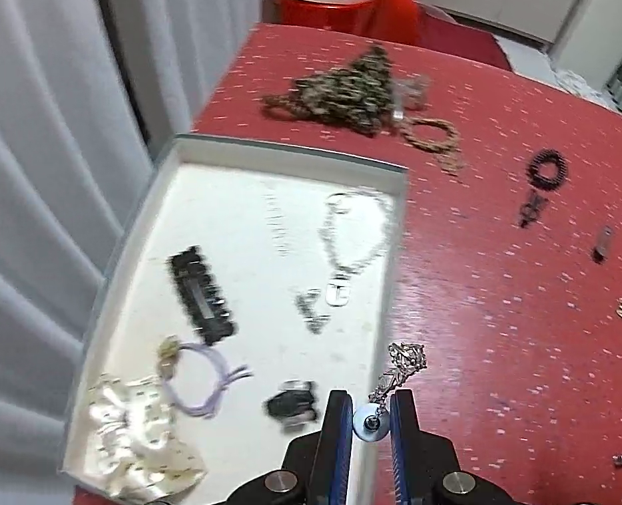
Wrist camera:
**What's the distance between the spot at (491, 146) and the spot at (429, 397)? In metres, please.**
roughly 0.279 metres

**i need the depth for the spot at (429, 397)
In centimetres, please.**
roughly 27.8 centimetres

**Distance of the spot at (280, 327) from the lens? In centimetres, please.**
roughly 29.8 centimetres

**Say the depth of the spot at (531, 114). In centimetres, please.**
roughly 44.7 centimetres

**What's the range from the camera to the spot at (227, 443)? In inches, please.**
roughly 10.1 inches

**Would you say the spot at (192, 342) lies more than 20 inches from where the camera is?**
no

